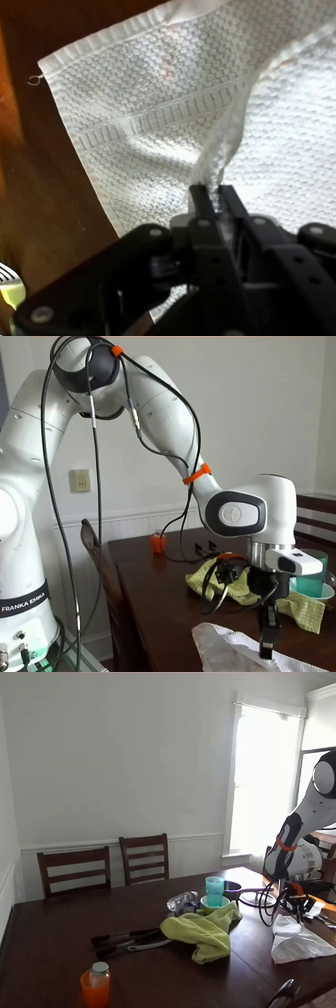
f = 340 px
How far back from the lens is point (328, 126)? Answer in a sentence.
The distance from the camera to point (328, 126) comes out to 7.0 inches.
How far off is the white towel near (310, 130) from whoever took this picture? Answer in a sentence.
The camera sees the white towel near (310, 130) at a depth of 7.0 inches.
Please determine how far apart the fork near (12, 288) and the white towel near (310, 130) are. Answer in a sentence.
The distance from the fork near (12, 288) to the white towel near (310, 130) is 11.4 inches.
How far is the fork near (12, 288) from where the picture was taken? Answer in a sentence.
The fork near (12, 288) has a depth from the camera of 12.4 inches.
Please compute the straight-line distance between point (236, 188) and point (258, 258). Answer in a sentence.
The segment joining point (236, 188) and point (258, 258) has a length of 2.8 inches.
